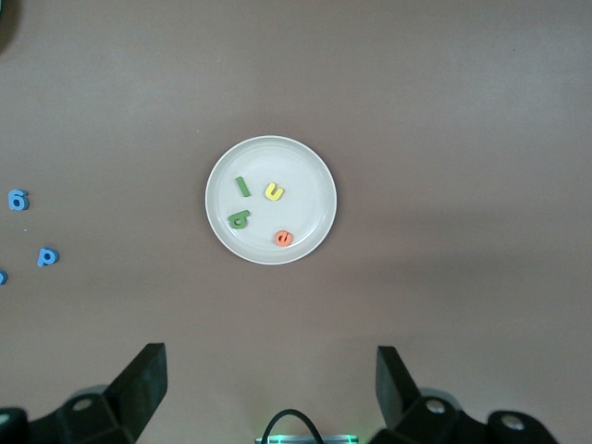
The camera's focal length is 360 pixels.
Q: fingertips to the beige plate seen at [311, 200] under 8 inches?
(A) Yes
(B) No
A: (B) No
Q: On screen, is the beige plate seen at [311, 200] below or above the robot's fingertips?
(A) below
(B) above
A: (B) above
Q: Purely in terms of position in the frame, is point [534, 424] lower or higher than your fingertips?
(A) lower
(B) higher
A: (A) lower
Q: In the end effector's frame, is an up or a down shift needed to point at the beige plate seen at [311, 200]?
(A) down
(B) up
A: (B) up
